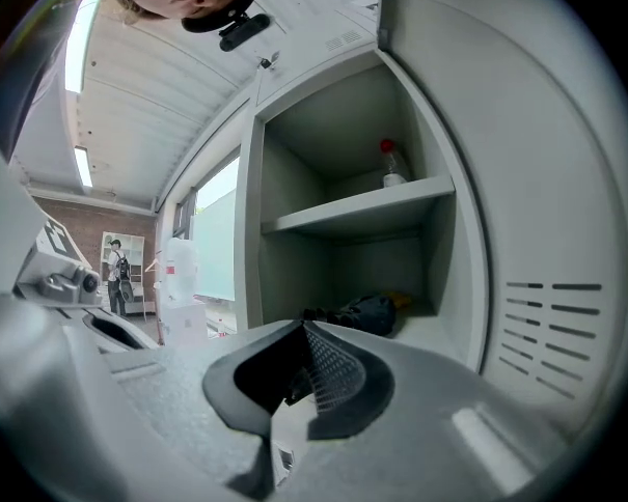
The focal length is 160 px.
Q: Which one's further back, the surface at (283,182) or the surface at (270,198)? Reply in plain English.
A: Probably the surface at (283,182).
Q: From the camera, how far is the surface at (409,194) (cm)? Reply in plain English.
A: Maybe 15.9 cm.
Q: Which lies at a shorter distance from the camera: the surface at (252,272) or the surface at (218,288)? Reply in plain English.
A: Should be the surface at (252,272).
